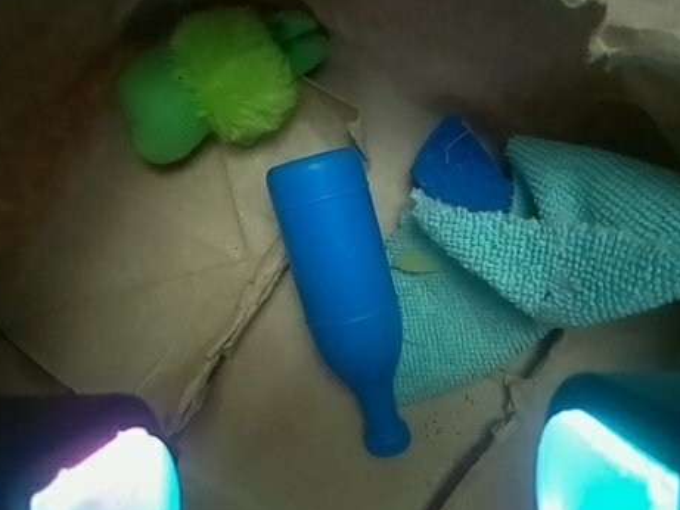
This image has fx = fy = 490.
Point to a teal cloth. Not visible? Then just say 'none'. [577, 254]
Which is at less depth: the surface at [494, 301] or the surface at [291, 24]? the surface at [494, 301]
Between the surface at [536, 108] and the surface at [248, 456], how far is it, in centimeters? about 15.6 centimetres
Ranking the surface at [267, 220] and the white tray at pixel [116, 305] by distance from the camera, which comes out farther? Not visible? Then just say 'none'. none
I want to know how far the green fuzzy toy is from the camera. Measure in centimeters. Not visible? Then just say 'none'. about 16.0 centimetres
